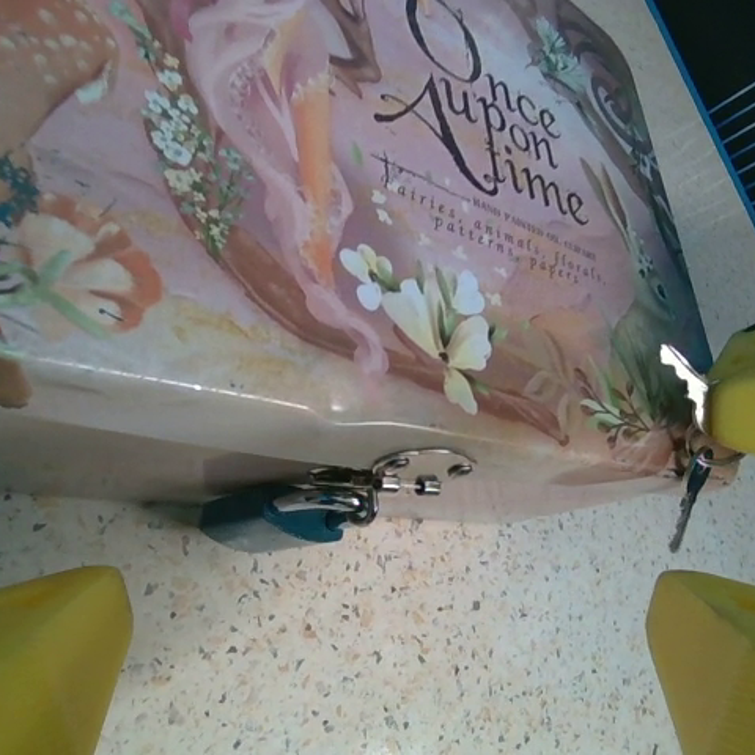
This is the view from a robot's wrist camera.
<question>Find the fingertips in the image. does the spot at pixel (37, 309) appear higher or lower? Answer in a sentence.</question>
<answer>In the image, the spot at pixel (37, 309) appears higher than the fingertips.</answer>
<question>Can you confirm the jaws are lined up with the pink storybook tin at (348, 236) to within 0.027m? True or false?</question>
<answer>false</answer>
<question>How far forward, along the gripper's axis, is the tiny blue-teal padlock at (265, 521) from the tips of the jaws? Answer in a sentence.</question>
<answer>The tiny blue-teal padlock at (265, 521) is 0.03m ahead.</answer>
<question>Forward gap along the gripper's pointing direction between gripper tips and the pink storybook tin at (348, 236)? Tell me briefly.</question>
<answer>Something like 0.04m.</answer>
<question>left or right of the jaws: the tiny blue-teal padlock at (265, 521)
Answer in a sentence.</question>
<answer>For the tiny blue-teal padlock at (265, 521), it's left.</answer>
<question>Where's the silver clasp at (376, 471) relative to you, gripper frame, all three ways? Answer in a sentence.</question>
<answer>0.00m to the left, 0.00m up and 0.03m forward to get there.</answer>
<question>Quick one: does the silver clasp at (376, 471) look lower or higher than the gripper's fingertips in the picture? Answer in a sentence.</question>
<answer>In the picture, the silver clasp at (376, 471) appears higher than the gripper's fingertips.</answer>
